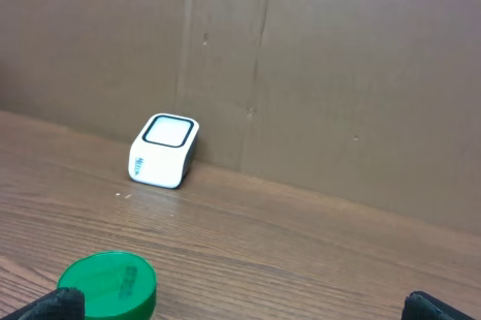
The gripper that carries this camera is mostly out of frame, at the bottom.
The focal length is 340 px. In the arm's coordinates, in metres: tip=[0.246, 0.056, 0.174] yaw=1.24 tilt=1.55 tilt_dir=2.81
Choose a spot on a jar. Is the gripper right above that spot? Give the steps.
Jar: at (115, 279)
Where the gripper would land: below the picture
Gap right in the picture ≈ -0.076 m
Gap up in the picture ≈ 0.113 m
Picture right, in the arm's axes = (cos(yaw), sin(yaw)) = (cos(1.24), sin(1.24)) = (0.325, 0.946)
Picture up, in the arm's axes = (-sin(yaw), cos(yaw)) = (-0.946, 0.325)
Move = gap right × picture right + gap up × picture up = -0.076 × (0.325, 0.946) + 0.113 × (-0.946, 0.325) = (-0.132, -0.035) m
Target = tip + move = (0.246, 0.056) + (-0.132, -0.035) = (0.114, 0.021) m
Distance to move = √((-0.132)² + (-0.035)²) = 0.137 m
Lined up (within 0.02 m)? 0.137 ≥ 0.02, so no
